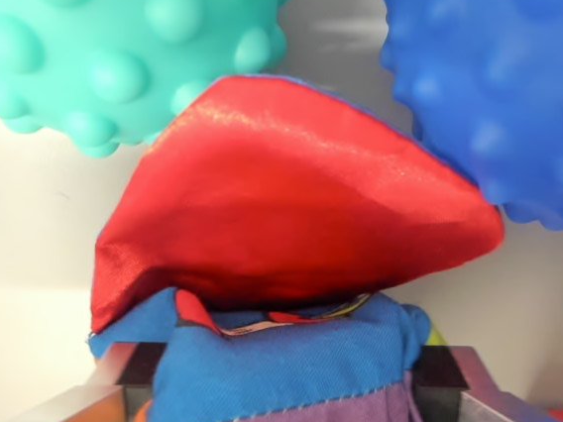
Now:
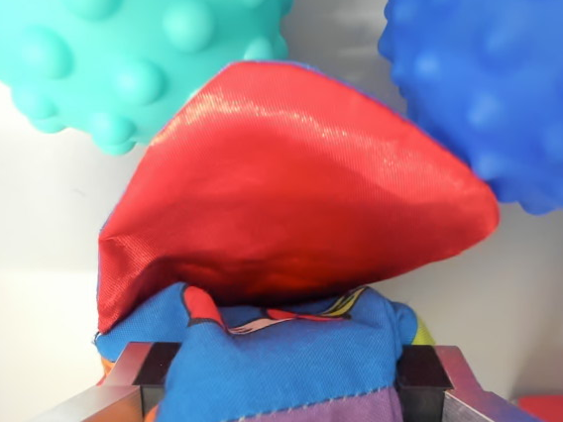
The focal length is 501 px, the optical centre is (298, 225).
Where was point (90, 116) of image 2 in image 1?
[66, 115]
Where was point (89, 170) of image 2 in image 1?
[73, 174]
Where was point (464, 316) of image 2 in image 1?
[472, 328]
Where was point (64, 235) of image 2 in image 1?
[47, 242]
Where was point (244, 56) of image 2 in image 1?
[237, 50]
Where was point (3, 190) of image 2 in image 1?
out of view
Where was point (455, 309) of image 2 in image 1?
[463, 321]
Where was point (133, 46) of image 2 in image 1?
[111, 36]
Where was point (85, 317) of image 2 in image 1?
[70, 329]
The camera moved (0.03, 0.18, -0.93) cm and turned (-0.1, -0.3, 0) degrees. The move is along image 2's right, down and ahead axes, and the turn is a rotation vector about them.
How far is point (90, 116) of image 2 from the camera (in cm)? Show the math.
In image 1: (66, 115)
Lens distortion: small
Corrected for the turn = (66, 115) rotated by (0.1, 0.3, 0) degrees = (69, 114)
Shift in x = 69 - 90 = -21 px
Pixels from centre = 69 - 298 = -229 px
Depth = (focal length · move right - pixels from centre · move ahead) / shift = (501 · 0.03 - (-229) · (-0.93)) / (-21) = (15.03 - 212.97) / (-21) = -197.94 / (-21) = 9.4 cm
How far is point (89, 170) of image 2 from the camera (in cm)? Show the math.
In image 1: (73, 174)
Lens distortion: small
Corrected for the turn = (73, 174) rotated by (0.1, 0.3, 0) degrees = (76, 173)
Shift in x = 76 - 89 = -13 px
Pixels from centre = 76 - 298 = -222 px
Depth = (focal length · move right - pixels from centre · move ahead) / shift = (501 · 0.03 - (-222) · (-0.93)) / (-13) = (15.03 - 206.46) / (-13) = -191.43 / (-13) = 14.7 cm
